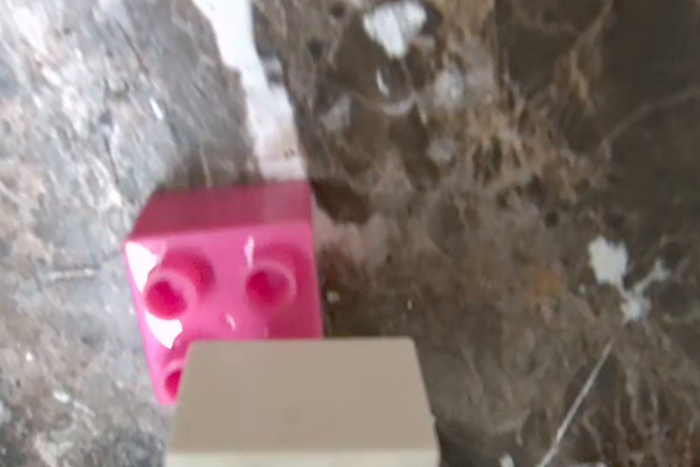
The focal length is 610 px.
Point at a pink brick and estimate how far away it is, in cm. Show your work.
Position in the image: (218, 248)
Edges: (134, 300), (317, 284)
Apparent size = √((317 − 134)² + (300 − 284)²) = 184 px
Actual size ≈ 3.0 cm
Distance from the camera = focal length × actual size ÷ apparent size = 610 × 3.0 ÷ 184 = 9.9 cm
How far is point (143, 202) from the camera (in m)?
0.118
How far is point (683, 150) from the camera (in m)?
0.116
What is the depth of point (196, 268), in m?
0.101
